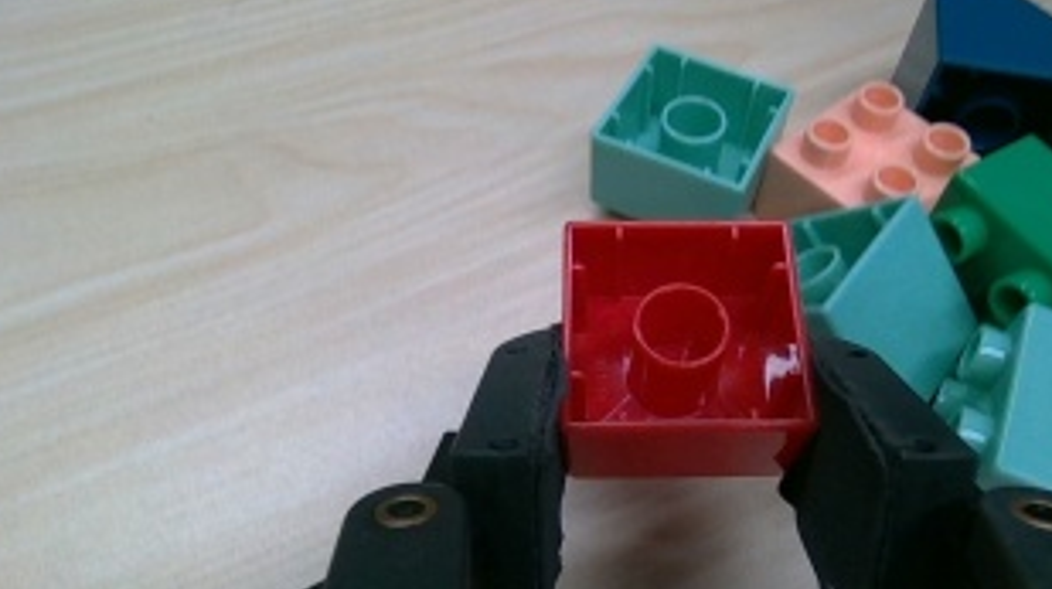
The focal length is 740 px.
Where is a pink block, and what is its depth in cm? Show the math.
Pixel: (869, 154)
Endpoints: (770, 154), (967, 139)
Apparent span = sqrt((967 - 770)^2 + (154 - 139)^2) = 198 px
Actual span ≈ 3.8 cm
Depth = focal length * actual span / apparent span = 740 * 3.8 / 198 = 14.2 cm
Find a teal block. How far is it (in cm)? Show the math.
Pixel: (682, 137)
Endpoints: (605, 118), (760, 170)
Apparent span = sqrt((760 - 605)^2 + (170 - 118)^2) = 163 px
Actual span ≈ 3.3 cm
Depth = focal length * actual span / apparent span = 740 * 3.3 / 163 = 15.0 cm
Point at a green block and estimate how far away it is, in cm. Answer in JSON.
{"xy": [1043, 246], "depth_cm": 12.0}
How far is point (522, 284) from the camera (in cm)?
15.3
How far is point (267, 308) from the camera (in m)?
0.148
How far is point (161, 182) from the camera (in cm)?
16.5
